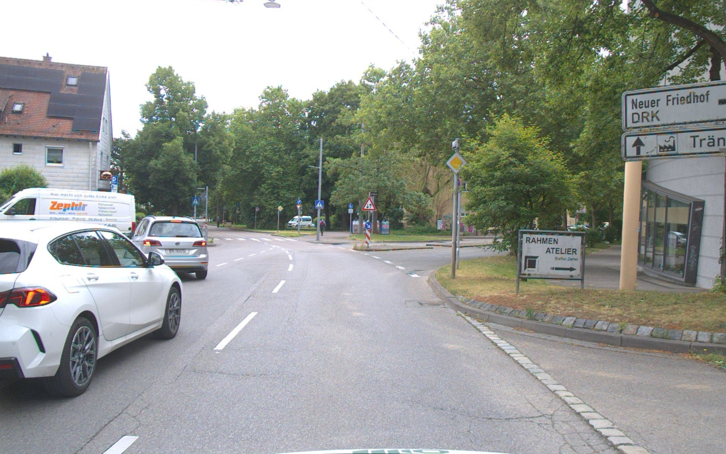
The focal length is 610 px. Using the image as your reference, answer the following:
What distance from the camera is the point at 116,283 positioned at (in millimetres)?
6026

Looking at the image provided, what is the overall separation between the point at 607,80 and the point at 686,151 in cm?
527

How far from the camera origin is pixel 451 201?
248ft

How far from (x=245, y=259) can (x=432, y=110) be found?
10347 millimetres

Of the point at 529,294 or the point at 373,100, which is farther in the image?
the point at 373,100

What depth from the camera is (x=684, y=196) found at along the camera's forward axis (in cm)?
1923

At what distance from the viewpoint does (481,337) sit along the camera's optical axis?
27.5 ft

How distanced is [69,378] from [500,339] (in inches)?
208

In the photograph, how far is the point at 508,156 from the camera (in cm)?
1420

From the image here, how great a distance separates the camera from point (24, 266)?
4781 millimetres

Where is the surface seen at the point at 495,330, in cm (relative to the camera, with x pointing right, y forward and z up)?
(182, 875, -146)

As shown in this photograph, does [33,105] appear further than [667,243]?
Yes

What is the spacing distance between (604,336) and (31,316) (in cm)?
647

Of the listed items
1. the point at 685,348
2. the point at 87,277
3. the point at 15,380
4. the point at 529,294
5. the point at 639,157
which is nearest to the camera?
the point at 15,380

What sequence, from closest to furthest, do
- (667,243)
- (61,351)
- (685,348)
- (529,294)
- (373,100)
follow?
(61,351) → (685,348) → (529,294) → (667,243) → (373,100)

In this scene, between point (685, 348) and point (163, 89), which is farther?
point (163, 89)

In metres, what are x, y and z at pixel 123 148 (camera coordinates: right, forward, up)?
(-20.15, 50.21, 5.83)

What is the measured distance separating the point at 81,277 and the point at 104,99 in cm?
4408

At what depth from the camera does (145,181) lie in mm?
49439

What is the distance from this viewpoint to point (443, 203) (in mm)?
75898

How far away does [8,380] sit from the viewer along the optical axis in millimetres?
4415

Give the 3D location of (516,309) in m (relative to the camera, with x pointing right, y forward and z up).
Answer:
(2.26, 9.35, -1.25)

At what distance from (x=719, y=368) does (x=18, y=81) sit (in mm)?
48408
